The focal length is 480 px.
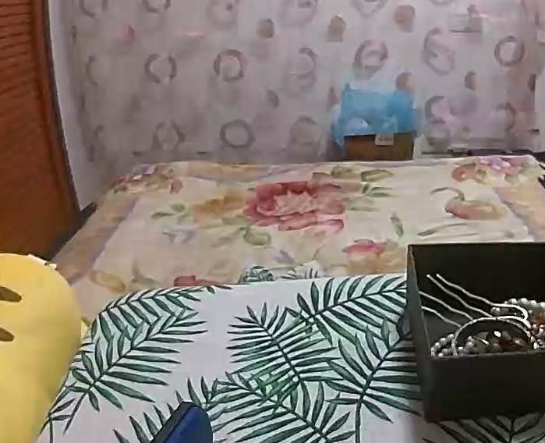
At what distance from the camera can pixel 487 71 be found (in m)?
1.97

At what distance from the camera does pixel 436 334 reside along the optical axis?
1.103ft

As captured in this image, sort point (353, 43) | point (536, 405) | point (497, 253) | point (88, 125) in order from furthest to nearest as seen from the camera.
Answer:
1. point (88, 125)
2. point (353, 43)
3. point (497, 253)
4. point (536, 405)

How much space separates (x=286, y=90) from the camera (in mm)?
2111

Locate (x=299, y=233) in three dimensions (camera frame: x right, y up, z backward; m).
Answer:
(0.064, -0.028, -1.123)

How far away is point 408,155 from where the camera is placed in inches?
77.52

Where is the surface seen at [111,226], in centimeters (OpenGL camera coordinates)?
(-40.7, -0.5, -116.0)

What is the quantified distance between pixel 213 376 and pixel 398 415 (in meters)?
0.14

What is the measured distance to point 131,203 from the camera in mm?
1297

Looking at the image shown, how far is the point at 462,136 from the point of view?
2.11m

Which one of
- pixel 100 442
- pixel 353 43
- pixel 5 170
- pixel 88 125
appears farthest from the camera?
pixel 88 125

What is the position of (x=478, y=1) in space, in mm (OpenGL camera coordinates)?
(853, 1020, -1854)

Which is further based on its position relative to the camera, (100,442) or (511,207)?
(511,207)

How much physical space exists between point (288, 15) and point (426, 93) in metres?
0.72

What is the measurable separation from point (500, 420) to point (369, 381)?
92 millimetres

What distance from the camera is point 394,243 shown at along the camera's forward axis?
40.76 inches

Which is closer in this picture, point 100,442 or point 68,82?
point 100,442

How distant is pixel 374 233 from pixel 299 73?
1.21 m

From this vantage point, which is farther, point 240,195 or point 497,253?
point 240,195

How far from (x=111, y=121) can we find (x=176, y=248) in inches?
52.91

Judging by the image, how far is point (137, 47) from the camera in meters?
2.04

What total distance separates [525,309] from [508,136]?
2.04 metres

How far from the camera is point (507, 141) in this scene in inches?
81.79
